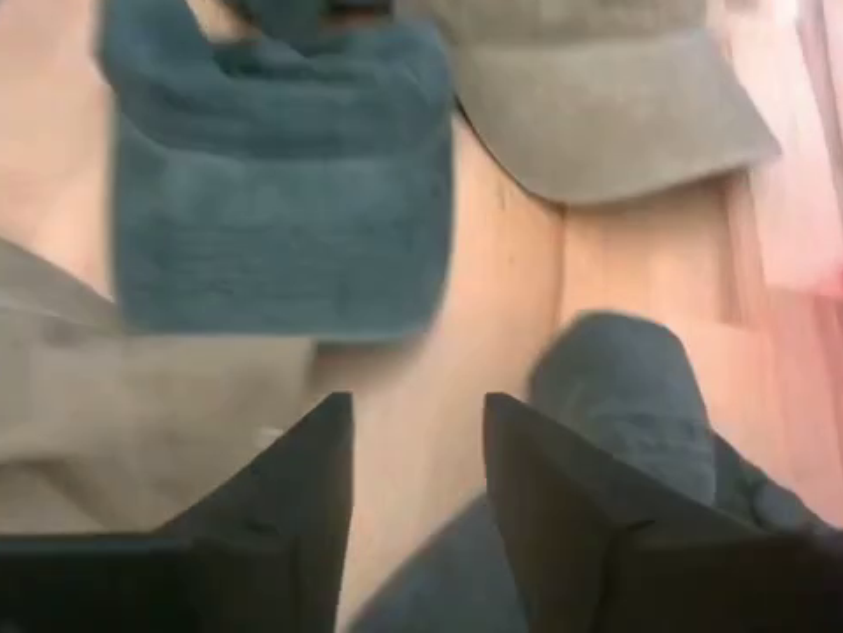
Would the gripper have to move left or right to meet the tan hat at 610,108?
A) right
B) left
A
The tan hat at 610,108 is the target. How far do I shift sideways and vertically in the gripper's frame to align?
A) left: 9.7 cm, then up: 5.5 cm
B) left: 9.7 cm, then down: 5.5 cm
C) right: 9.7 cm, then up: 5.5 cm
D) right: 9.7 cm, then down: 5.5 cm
C
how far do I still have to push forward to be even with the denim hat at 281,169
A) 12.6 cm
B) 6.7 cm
A
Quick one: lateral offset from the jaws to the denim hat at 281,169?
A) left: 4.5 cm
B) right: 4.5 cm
A
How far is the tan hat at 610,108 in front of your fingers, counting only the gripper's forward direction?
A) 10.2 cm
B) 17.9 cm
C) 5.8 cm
B
